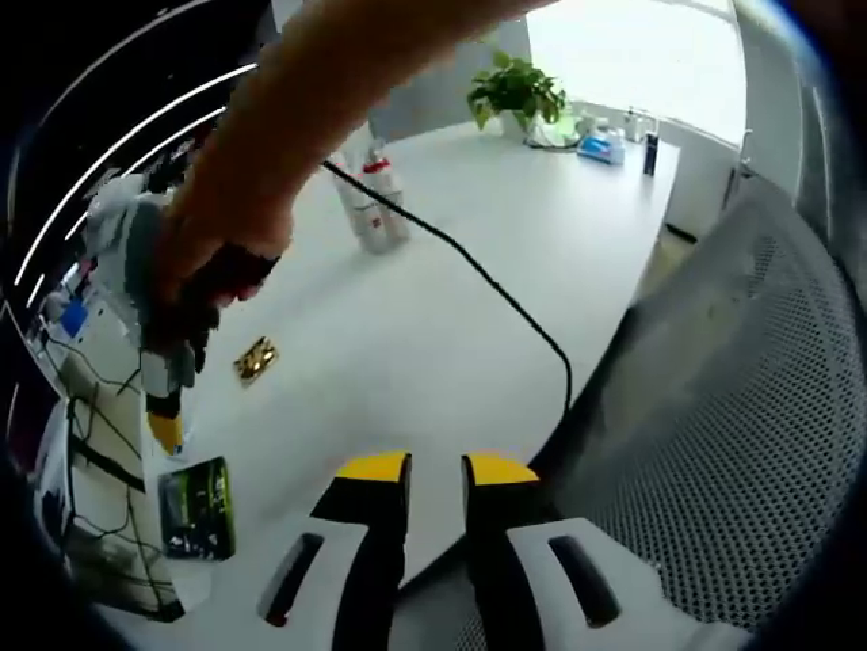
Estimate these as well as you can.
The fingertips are 4.0 inches off the work surface.
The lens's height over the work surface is 8.9 inches.
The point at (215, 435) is 0.0 inches above the work surface.
